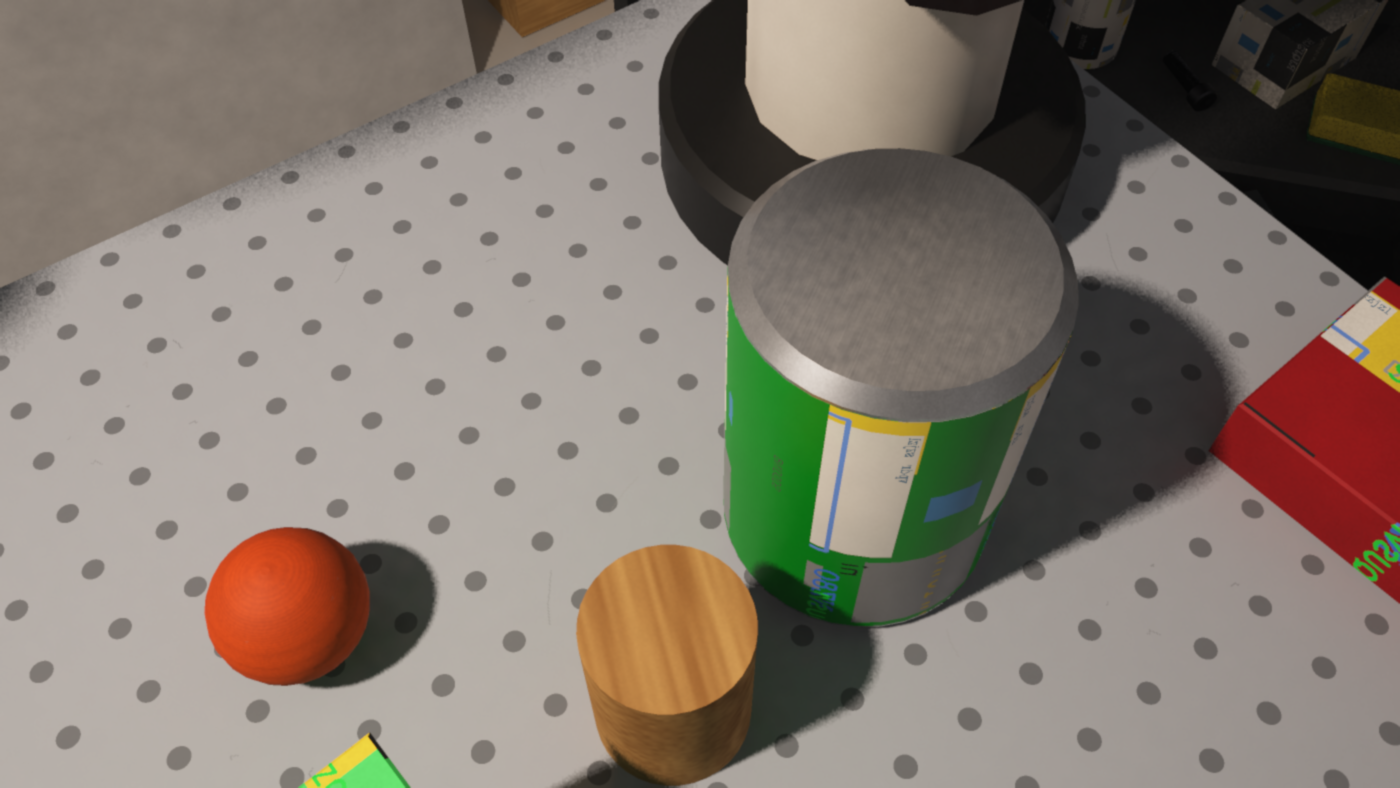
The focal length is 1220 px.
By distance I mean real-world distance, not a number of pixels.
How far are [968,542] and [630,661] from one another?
0.09 m

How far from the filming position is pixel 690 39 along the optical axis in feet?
1.33

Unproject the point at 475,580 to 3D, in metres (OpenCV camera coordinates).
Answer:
(-0.062, 0.051, 0.336)

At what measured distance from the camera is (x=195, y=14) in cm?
132.3

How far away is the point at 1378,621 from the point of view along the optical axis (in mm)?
327

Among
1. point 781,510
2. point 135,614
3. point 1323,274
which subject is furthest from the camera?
point 1323,274

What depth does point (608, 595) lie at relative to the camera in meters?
0.28

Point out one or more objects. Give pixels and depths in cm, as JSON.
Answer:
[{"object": "cylinder", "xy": [669, 662], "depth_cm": 26.7}]

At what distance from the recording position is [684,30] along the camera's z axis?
411 millimetres

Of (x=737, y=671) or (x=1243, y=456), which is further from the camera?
(x=1243, y=456)

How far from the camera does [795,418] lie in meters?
0.25

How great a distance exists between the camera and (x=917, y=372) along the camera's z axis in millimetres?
240

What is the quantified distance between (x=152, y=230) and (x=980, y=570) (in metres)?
0.29

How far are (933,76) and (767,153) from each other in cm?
5.9

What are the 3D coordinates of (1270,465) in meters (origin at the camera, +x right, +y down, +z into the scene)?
(0.159, 0.020, 0.339)

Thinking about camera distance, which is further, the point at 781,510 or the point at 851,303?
the point at 781,510

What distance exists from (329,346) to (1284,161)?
3.300 feet

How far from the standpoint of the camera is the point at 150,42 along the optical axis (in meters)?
1.31
